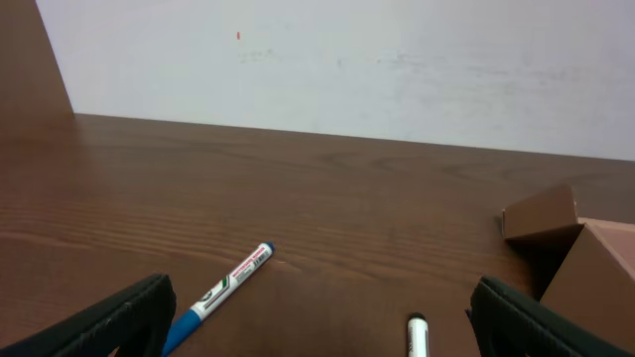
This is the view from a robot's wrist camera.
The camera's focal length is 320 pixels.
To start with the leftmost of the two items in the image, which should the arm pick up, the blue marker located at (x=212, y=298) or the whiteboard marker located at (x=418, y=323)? the blue marker
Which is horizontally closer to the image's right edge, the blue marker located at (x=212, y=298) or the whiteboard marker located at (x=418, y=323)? the whiteboard marker
